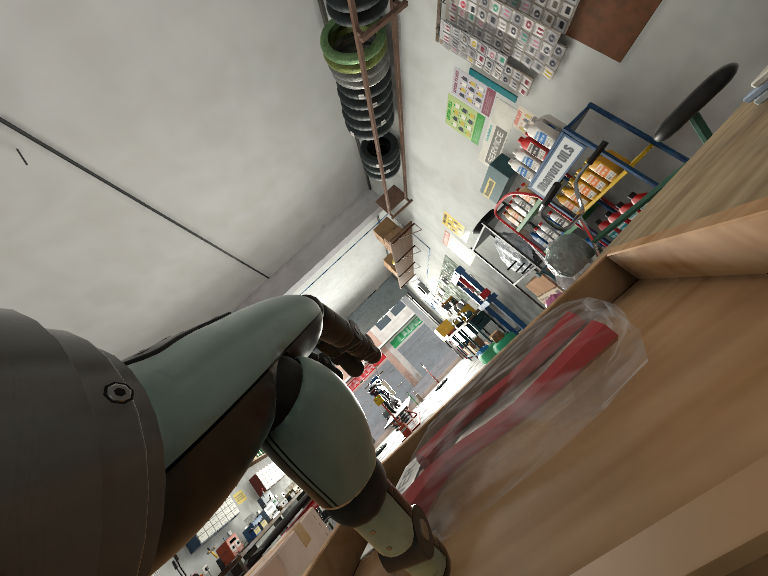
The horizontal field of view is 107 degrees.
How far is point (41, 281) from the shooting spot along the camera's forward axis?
2796 mm

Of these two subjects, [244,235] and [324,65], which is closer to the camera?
[324,65]

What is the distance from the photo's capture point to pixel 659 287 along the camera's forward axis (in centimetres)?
20.8

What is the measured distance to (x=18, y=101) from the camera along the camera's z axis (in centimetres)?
194.8

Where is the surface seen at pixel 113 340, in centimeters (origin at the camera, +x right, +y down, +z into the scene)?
(-367.9, 71.4, 390.3)

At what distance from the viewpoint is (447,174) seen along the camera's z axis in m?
3.327

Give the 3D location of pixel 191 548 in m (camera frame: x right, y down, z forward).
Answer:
(-2.374, 3.212, 3.538)

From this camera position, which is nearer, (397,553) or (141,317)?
(397,553)

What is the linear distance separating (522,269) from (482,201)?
2.838 feet

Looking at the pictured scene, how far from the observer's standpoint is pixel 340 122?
13.326 ft

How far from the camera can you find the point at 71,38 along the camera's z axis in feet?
6.305

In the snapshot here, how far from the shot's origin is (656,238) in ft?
0.593

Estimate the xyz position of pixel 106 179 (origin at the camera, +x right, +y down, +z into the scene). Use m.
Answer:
(-2.512, -0.982, 2.597)

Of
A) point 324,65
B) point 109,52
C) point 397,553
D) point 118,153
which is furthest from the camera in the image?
point 324,65

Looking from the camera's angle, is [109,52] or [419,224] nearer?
[109,52]

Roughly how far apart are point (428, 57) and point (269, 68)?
1.678 m

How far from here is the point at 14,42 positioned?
1780 millimetres

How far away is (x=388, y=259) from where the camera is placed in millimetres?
7379

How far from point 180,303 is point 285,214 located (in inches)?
81.09

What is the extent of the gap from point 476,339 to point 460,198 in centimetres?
414.0

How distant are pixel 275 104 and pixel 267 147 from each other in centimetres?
49.8

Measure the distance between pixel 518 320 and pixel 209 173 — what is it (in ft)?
14.312

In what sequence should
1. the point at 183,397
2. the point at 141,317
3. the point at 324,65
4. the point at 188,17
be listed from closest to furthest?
the point at 183,397 < the point at 188,17 < the point at 324,65 < the point at 141,317
